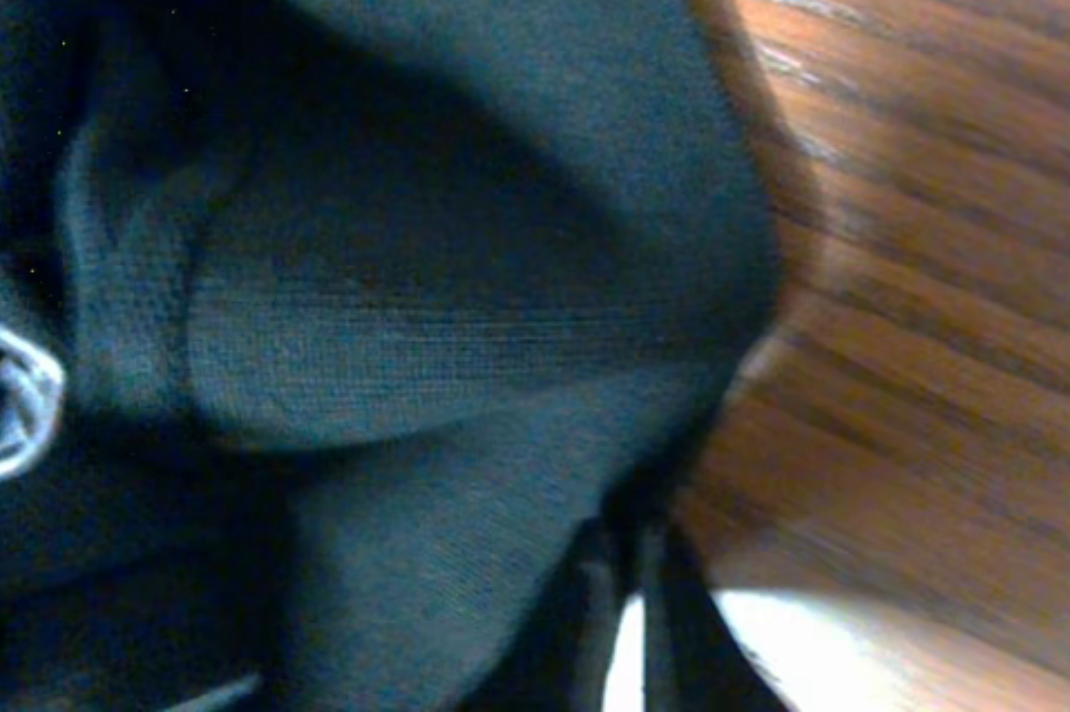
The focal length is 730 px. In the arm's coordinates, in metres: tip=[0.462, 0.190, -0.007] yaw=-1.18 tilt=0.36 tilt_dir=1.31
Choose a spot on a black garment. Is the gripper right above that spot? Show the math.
Black garment: at (338, 184)
Going straight down, the gripper lands at: (633, 559)
Error right in the picture ≈ -0.039 m
Error up in the picture ≈ 0.050 m
Picture right, in the arm's axes = (cos(yaw), sin(yaw)) = (cos(-1.18), sin(-1.18)) = (0.381, -0.925)
Picture up, in the arm's axes = (-sin(yaw), cos(yaw)) = (0.925, 0.381)
Move = error right * picture right + error up * picture up = -0.039 * (0.381, -0.925) + 0.050 * (0.925, 0.381) = (0.031, 0.055) m
Goal = tip + move = (0.462, 0.190) + (0.031, 0.055) = (0.493, 0.245) m
Length of the move = sqrt(0.031^2 + 0.055^2) = 0.063 m
Lined up (within 0.02 m)? 0.063 >= 0.02, so no
